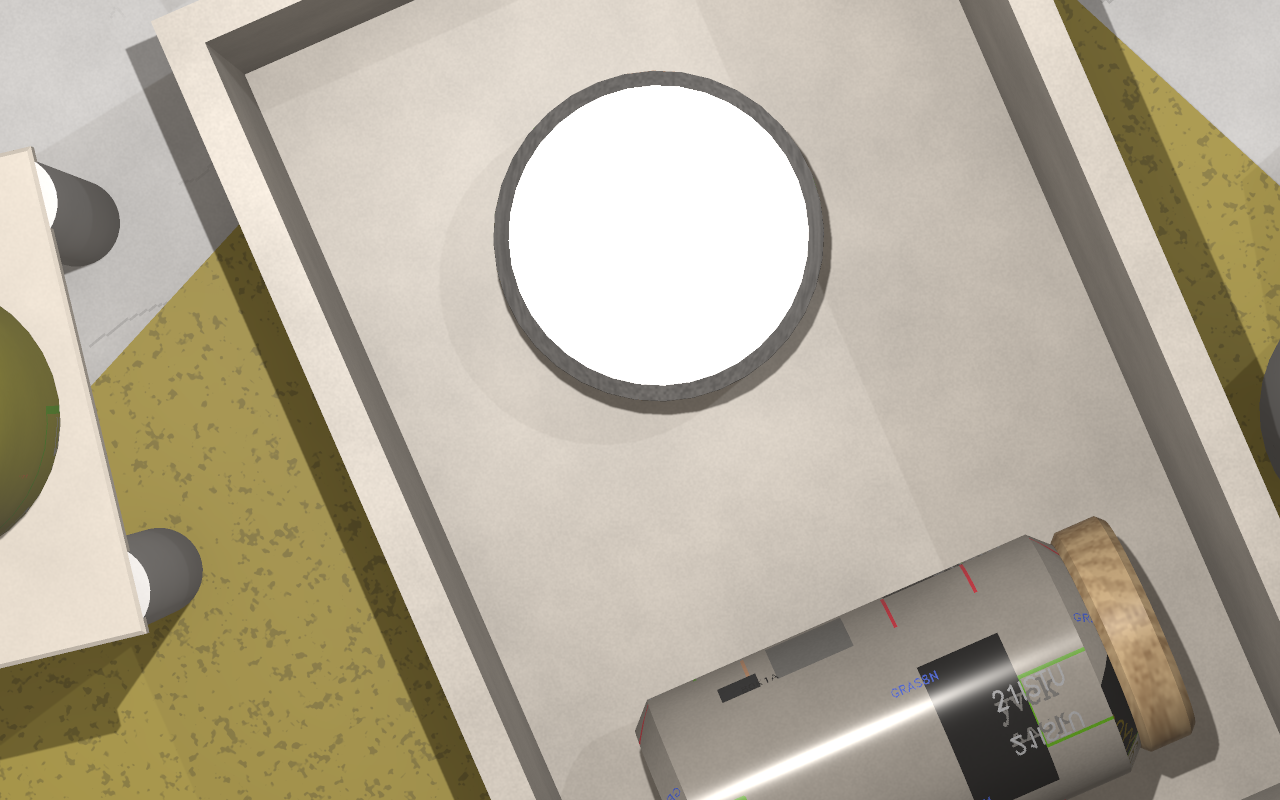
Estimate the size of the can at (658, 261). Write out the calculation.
Real size ≈ 8.4 cm
Opposite edges: (658, 71), (658, 400)
Size in pixels = 400 − 71 = 329 px
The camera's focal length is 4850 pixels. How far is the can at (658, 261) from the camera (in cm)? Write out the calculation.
Distance from the camera = focal length × real size / size in pixels = 4850 × 8.4 / 329 = 123.8 cm
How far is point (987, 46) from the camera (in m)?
1.256
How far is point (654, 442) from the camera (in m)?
1.277
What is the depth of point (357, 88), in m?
1.277
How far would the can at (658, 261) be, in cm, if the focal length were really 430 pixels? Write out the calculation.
Distance from the camera = focal length × real size / size in pixels = 430 × 8.4 / 329 = 11.0 cm
